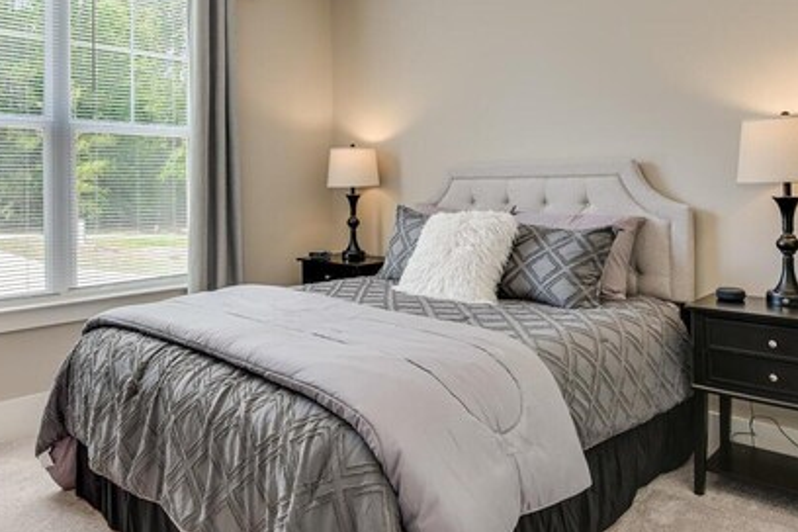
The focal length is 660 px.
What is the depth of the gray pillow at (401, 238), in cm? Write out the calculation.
Endpoints: (414, 208), (390, 280)
Physical span: about 39.1 cm
Span in pixels = sqrt((414 - 390)^2 + (280 - 208)^2) = 76 px
Distance from the camera = focal length * physical span / span in pixels = 660 * 39.1 / 76 = 339.6 cm
